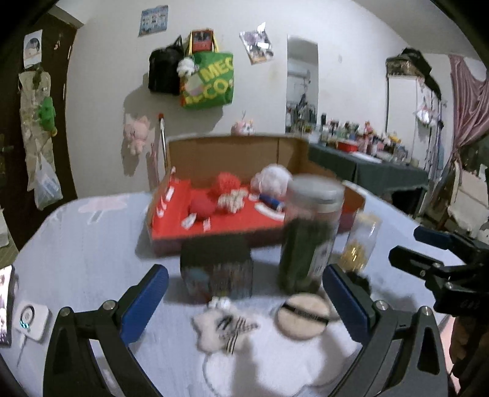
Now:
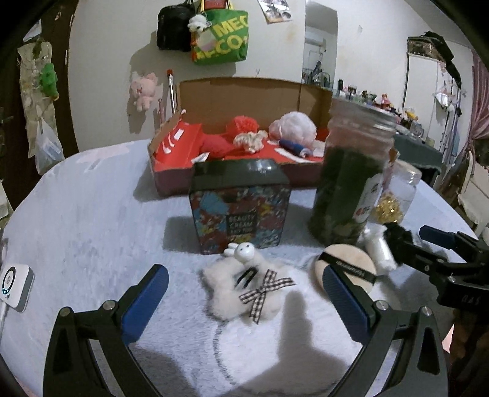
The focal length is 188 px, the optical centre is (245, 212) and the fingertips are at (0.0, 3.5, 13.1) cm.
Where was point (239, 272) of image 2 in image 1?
[219, 319]
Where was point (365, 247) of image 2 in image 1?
[323, 294]
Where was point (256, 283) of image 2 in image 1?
[231, 327]
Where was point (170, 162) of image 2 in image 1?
[164, 226]
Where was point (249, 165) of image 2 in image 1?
[223, 244]
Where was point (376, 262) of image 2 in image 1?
[331, 308]
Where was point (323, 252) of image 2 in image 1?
[285, 302]
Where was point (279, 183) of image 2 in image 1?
[244, 260]
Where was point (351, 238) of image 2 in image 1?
[312, 288]
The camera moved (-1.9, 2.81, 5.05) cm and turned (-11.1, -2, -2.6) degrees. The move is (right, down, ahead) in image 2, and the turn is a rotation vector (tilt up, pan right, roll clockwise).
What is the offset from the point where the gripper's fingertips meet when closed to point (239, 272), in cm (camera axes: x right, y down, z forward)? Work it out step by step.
Same point in image 1: (219, 319)
Lens distortion: too large to triangulate
Depth by eye: about 12.6 cm
Right of the camera: about -0.4 cm
Down from the camera: about 4.2 cm
From the fingertips = (right, down, depth) - fingertips = (-0.4, 4.2, 12.6) - (0.0, 3.5, 13.1) = (-0.4, 0.7, -0.5) cm
Would the fingertips close on that exact spot? yes
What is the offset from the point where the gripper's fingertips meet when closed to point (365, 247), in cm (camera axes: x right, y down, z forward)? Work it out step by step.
Same point in image 1: (323, 294)
Lens distortion: too large to triangulate
Depth by eye: about 14.4 cm
Right of the camera: about 10.9 cm
Down from the camera: about 3.2 cm
From the fingertips = (right, down, depth) - fingertips = (10.9, 3.2, 14.4) - (0.0, 3.5, 13.1) = (10.9, -0.3, 1.3) cm
Would the fingertips close on that exact spot? no
